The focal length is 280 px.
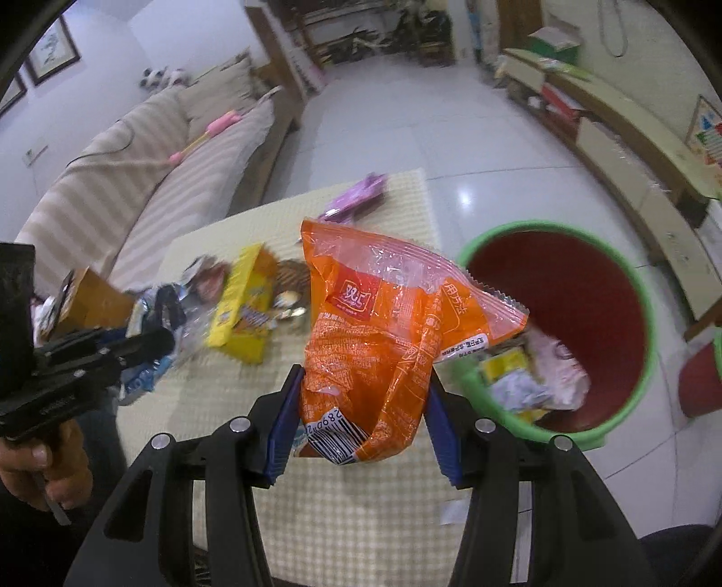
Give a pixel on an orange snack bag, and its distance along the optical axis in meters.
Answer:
[384,325], 0.116 meters

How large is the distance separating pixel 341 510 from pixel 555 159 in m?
1.51

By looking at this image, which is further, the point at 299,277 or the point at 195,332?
the point at 195,332

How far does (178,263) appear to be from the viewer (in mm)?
468

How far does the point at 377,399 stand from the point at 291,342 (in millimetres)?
222

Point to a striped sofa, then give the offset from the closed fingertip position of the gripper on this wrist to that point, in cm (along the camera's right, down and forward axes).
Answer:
[158, 181], offset (-102.2, -65.9, 89.4)

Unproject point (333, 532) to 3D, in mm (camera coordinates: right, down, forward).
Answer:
(-25, 210, 192)

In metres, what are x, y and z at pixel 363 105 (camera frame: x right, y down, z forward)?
(0.021, -1.494, 1.701)

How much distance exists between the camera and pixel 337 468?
0.740 feet

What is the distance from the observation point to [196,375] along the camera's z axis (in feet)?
1.05

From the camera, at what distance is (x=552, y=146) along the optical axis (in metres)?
1.01

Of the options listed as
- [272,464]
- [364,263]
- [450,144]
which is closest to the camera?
[272,464]

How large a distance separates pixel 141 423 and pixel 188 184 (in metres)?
0.89

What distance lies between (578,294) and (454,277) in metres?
0.29

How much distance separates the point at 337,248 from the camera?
0.446ft

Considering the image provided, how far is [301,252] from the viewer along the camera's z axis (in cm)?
37.5

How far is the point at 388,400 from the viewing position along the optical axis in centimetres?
9.7

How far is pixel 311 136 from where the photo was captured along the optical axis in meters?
1.59

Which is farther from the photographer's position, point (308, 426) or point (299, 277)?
point (299, 277)
